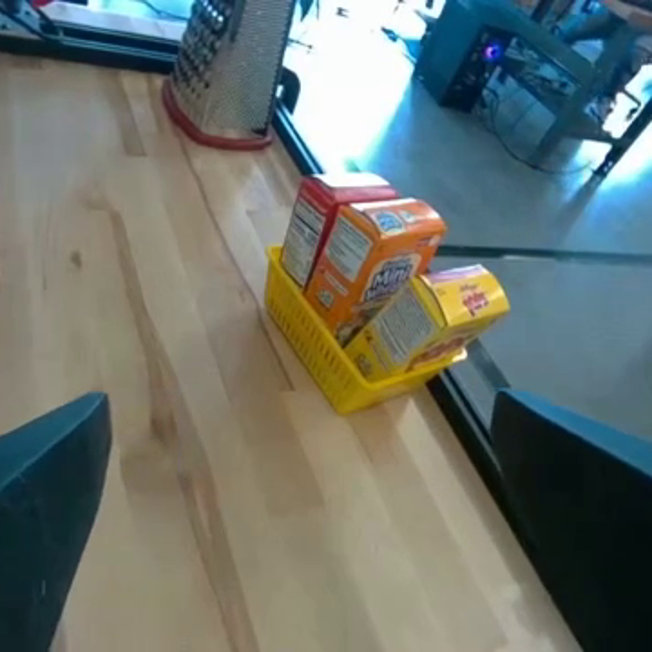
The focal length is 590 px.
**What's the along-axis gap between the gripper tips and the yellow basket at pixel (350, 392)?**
Looks like 29.6 centimeters.

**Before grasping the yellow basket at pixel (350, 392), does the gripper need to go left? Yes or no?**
no

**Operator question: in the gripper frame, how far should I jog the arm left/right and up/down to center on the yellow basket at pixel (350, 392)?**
Move the gripper 5.6 centimeters right and 14.8 centimeters down.

